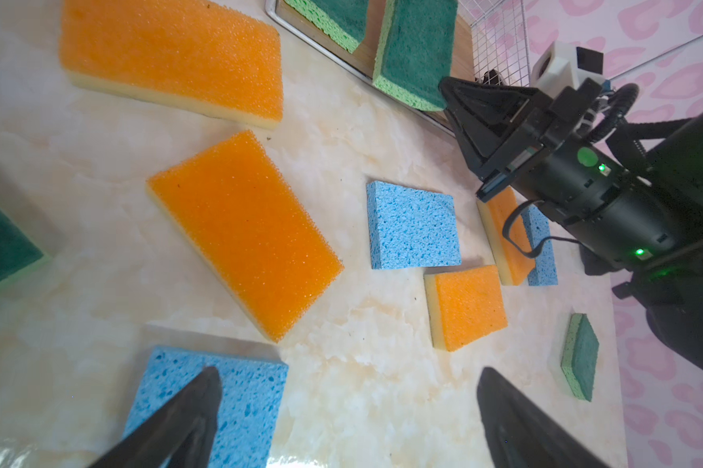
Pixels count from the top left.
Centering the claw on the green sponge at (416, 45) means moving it 6.5 cm to the right and 12.0 cm up.
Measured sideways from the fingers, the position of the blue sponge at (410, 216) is 6.6 cm to the right.
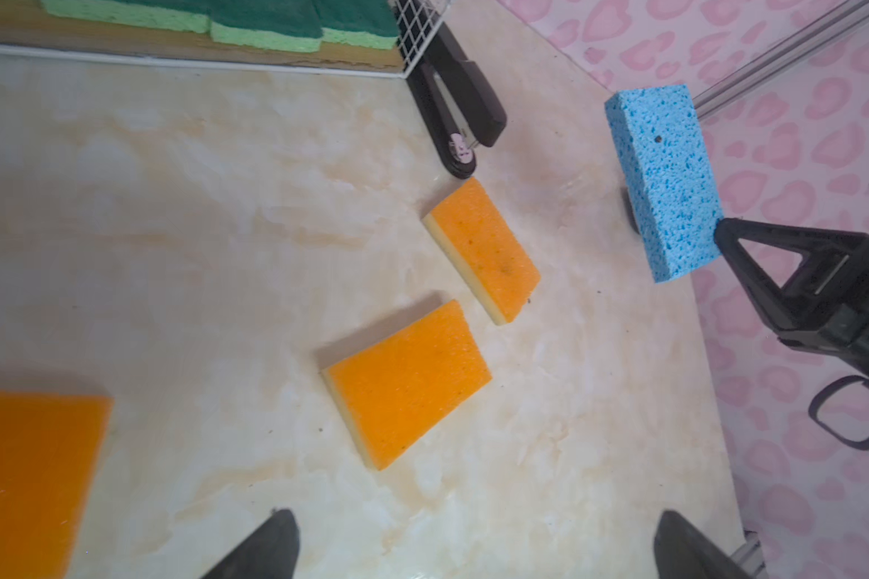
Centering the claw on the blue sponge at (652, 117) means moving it 12.4 cm to the right and 8.8 cm up.
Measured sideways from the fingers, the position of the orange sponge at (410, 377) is 4.1 cm to the left.
